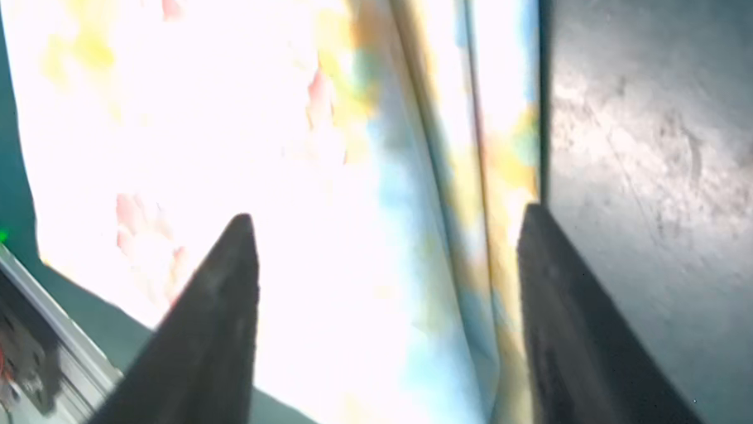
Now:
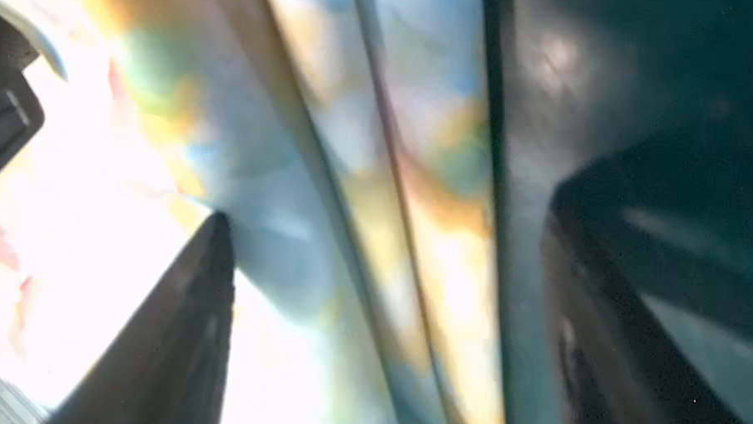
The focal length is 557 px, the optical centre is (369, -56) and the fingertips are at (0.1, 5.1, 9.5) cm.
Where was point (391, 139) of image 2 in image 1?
[479, 129]
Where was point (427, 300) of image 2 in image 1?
[492, 243]
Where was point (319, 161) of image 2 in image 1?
[427, 145]
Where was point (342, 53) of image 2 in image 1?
[461, 72]
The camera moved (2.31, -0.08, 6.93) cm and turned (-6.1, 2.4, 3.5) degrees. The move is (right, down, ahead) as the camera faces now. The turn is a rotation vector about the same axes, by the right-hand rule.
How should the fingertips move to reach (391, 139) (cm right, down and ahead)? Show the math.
Same point in image 1: (479, 129)
Lens distortion: small, but non-square pixels can throw off triangulation
Depth by eye ≈ 8.8 cm
Right of the camera ≈ 0.3 cm
Down from the camera ≈ 2.9 cm
Offset = (right, down, depth) − fingertips = (0.3, 2.9, 8.8) − (0.1, 5.1, 9.5) = (0.2, -2.2, -0.7) cm
Is that point where the fingertips would close? no
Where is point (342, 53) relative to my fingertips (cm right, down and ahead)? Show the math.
Same point in image 1: (461, 72)
Lens distortion: small
Without the rotation = (461, 72) rotated by (6.1, -2.4, -3.5) degrees = (441, 5)
Disparity in x = 441 − 342 = 99 px
Pixels from centre = 441 − 369 = 72 px
Depth = (focal length × move right − pixels from centre × move ahead) ÷ disparity = (557 × 2.31 − 72 × 6.93) ÷ 99 = (1286.67 − 498.96) ÷ 99 = 787.71 ÷ 99 = 8.0 cm
Right of the camera = (x − centre x) × depth ÷ focal length = (342 − 369) × 8.0 ÷ 557 = -0.4 cm
Down from the camera = (y − centre y) × depth ÷ focal length = (53 − (-56)) × 8.0 ÷ 557 = 1.6 cm
Offset = (right, down, depth) − fingertips = (-0.4, 1.6, 8.0) − (0.1, 5.1, 9.5) = (-0.5, -3.5, -1.5) cm
Is that point where the fingertips would close? no
